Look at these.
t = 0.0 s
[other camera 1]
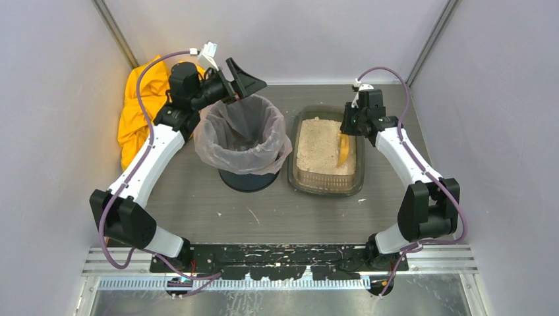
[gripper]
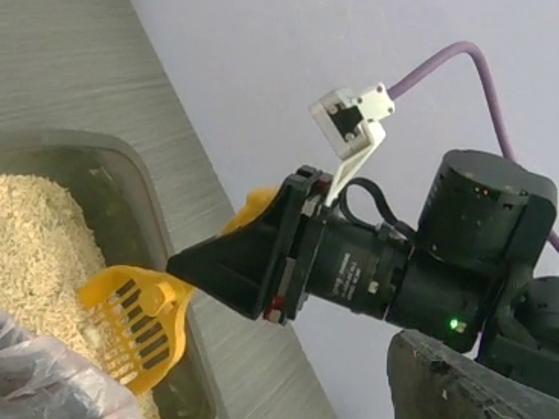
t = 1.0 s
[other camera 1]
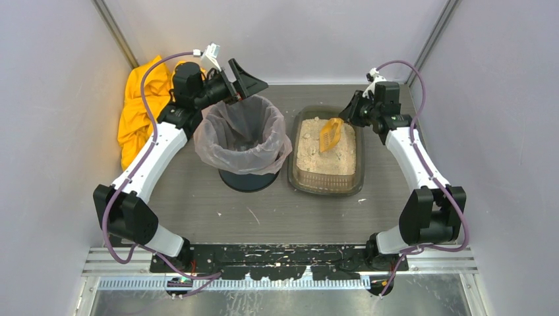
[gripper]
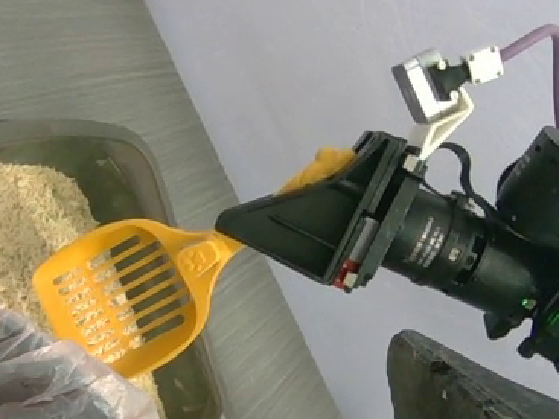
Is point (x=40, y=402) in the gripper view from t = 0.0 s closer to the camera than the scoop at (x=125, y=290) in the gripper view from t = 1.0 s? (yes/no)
Yes

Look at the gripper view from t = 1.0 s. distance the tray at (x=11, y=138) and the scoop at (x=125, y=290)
0.130 meters

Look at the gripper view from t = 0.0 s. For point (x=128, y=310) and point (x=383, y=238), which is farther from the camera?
Point (x=128, y=310)

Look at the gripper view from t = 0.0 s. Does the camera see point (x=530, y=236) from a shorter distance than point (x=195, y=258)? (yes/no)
Yes

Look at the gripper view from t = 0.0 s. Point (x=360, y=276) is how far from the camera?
0.425 meters

